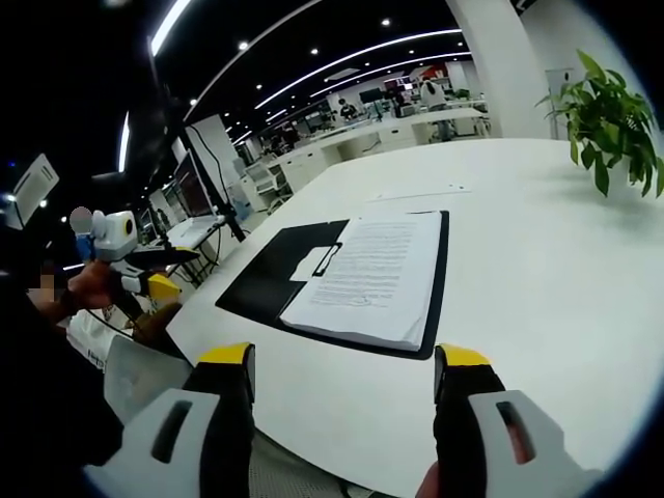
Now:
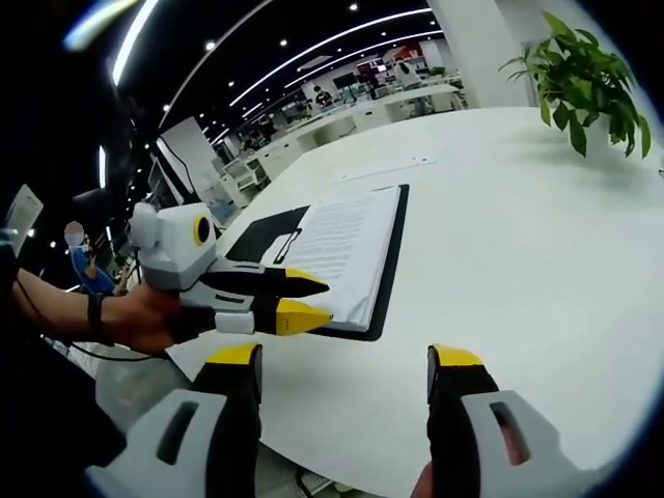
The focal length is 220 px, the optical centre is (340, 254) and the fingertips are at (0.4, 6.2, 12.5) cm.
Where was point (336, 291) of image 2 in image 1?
[390, 310]
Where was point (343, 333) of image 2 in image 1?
[396, 352]
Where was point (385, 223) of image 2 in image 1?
[431, 248]
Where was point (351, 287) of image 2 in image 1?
[405, 308]
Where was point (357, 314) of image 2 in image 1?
[412, 334]
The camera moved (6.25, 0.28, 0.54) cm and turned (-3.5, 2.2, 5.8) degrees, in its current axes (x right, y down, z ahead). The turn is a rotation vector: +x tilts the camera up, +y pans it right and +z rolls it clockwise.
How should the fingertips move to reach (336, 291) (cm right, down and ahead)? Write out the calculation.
Match in image 1: (390, 310)
Lens distortion: small
Without the rotation = (390, 310) rotated by (3.5, -2.2, -5.8) degrees = (385, 291)
Parallax in x = 385 - 336 = 49 px
Pixels from centre = 385 - 340 = 45 px
Depth = (focal length · move right - pixels from centre · move ahead) / parallax = (220 · 6.25 - 45 · 0.54) / 49 = (1375 - 24.3) / 49 = 1350.7 / 49 = 27.6 cm
Right of the camera = (x - centre x) · depth / focal length = (336 - 340) · 27.6 / 220 = -0.5 cm
Down from the camera = (y - centre y) · depth / focal length = (291 - 254) · 27.6 / 220 = 4.6 cm
From the fingertips = (right, down, depth) - fingertips = (-0.5, 4.6, 27.6) - (0.4, 6.2, 12.5) = (-0.9, -1.6, 15.1) cm
If I closed now, would that point be between the fingertips? no
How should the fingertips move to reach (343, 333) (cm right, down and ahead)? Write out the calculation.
Match in image 1: (396, 352)
Lens distortion: too large to triangulate
Depth by eye ≈ 23.8 cm
Right of the camera ≈ 0.4 cm
Down from the camera ≈ 9.0 cm
From the fingertips = (right, down, depth) - fingertips = (0.4, 9.0, 23.8) - (0.4, 6.2, 12.5) = (0.0, 2.8, 11.3) cm
If I closed now, would that point be between the fingertips? no
